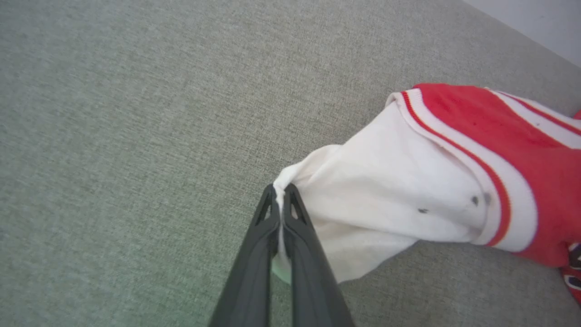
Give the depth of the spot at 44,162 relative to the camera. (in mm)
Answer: 108 mm
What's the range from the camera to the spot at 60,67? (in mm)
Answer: 126 mm
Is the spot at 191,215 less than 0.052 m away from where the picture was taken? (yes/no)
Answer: No
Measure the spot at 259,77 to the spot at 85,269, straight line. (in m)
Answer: 0.133 m
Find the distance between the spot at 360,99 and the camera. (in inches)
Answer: 5.7 in
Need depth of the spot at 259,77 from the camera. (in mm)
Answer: 139 mm
